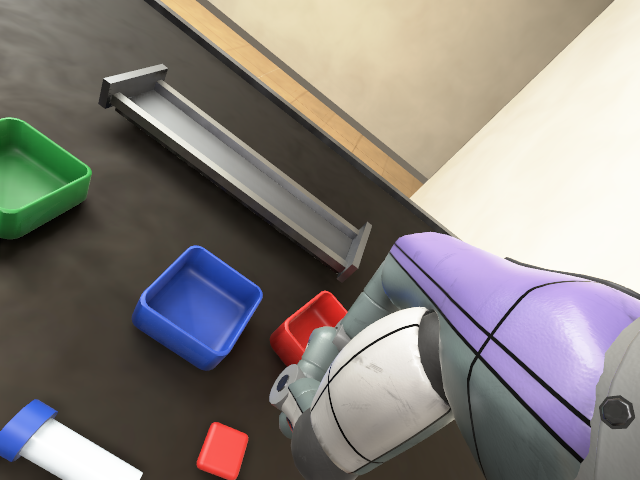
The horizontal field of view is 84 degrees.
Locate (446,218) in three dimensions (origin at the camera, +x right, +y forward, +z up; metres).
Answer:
(0.652, 1.836, 0.111)

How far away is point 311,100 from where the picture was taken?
296.6cm

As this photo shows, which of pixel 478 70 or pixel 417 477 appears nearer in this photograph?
pixel 417 477

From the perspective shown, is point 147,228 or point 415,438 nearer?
point 415,438

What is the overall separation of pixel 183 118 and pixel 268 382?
0.31 m

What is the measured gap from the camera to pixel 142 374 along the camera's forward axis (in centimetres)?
25.1

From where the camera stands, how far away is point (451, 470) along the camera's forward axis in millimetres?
348

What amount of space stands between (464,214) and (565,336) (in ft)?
5.76

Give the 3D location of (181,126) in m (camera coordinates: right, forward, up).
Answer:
(-0.157, 0.404, 0.129)

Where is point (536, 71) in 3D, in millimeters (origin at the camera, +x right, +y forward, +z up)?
(1621, 2667, 1262)

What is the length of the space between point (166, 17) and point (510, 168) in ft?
4.86

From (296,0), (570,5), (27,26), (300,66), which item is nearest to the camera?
(27,26)

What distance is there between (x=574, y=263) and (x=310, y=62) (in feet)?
9.14

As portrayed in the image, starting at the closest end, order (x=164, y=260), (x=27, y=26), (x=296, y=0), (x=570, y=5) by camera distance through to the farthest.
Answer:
1. (x=164, y=260)
2. (x=27, y=26)
3. (x=570, y=5)
4. (x=296, y=0)

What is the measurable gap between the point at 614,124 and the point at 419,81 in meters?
2.00

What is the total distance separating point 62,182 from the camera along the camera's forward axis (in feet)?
0.99

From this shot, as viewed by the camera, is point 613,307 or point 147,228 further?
point 147,228

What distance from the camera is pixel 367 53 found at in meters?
2.92

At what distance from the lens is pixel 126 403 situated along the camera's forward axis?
0.23 meters

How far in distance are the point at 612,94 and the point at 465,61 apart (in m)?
1.72

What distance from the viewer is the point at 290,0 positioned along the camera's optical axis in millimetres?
2872

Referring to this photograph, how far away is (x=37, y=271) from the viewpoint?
25.4 centimetres

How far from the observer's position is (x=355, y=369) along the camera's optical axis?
9.0 cm
